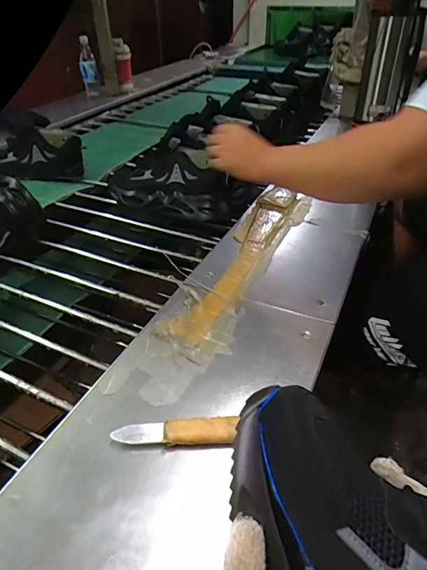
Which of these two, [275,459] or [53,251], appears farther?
[53,251]

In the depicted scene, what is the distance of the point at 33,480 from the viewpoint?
1.286 feet

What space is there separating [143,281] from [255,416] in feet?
1.553

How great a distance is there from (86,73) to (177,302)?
4.590 feet

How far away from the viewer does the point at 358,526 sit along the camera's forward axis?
233mm

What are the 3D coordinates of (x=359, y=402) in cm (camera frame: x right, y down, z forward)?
(46.7, 37.5, 129.4)

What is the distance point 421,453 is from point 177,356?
93.6 cm

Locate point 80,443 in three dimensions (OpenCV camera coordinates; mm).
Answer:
(-139, 165, 422)

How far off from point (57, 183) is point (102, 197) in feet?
0.472

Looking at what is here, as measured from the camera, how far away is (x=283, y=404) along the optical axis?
0.271 metres

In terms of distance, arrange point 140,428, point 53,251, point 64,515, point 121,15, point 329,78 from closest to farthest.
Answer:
1. point 64,515
2. point 140,428
3. point 53,251
4. point 329,78
5. point 121,15

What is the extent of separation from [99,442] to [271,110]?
92.1 cm

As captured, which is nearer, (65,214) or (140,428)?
(140,428)

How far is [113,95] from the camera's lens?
5.341 ft

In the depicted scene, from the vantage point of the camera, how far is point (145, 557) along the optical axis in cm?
33.5

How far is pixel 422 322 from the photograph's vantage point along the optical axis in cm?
67.1

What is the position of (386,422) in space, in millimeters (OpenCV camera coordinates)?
(491, 392, 1152)

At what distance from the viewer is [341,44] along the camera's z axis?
3.741 feet

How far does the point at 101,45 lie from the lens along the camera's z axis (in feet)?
5.002

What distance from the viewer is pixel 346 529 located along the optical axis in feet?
0.760

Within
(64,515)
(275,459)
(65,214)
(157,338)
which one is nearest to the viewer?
(275,459)

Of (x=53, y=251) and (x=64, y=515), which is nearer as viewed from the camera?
(x=64, y=515)

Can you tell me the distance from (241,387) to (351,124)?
95.8 centimetres
